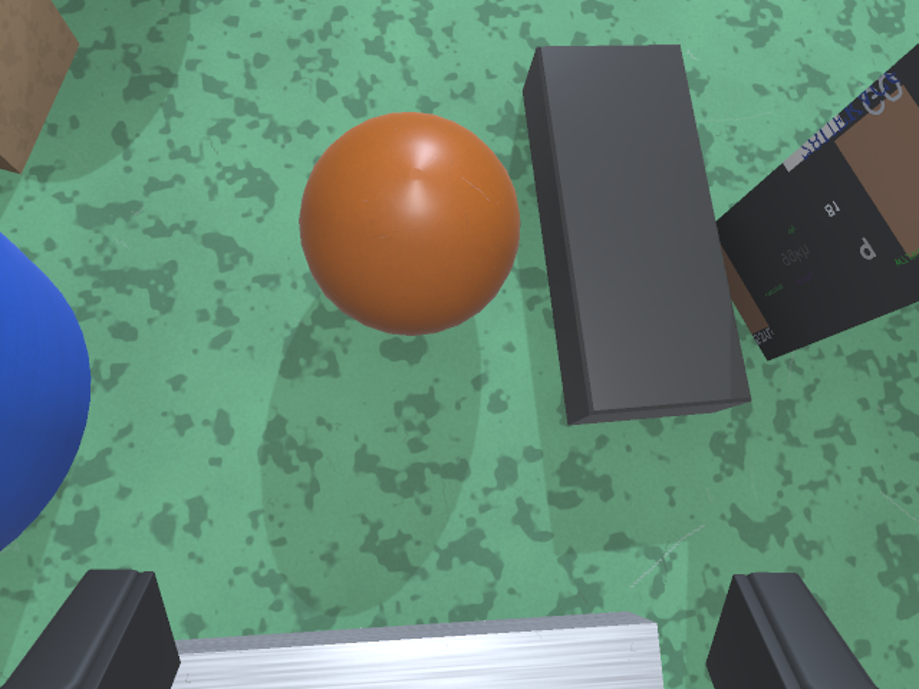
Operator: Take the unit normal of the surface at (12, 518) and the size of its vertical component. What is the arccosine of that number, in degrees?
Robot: 85
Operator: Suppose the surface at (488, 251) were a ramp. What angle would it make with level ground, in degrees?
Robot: 51
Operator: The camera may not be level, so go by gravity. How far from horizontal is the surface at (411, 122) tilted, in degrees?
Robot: 37
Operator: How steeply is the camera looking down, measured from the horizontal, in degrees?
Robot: 75
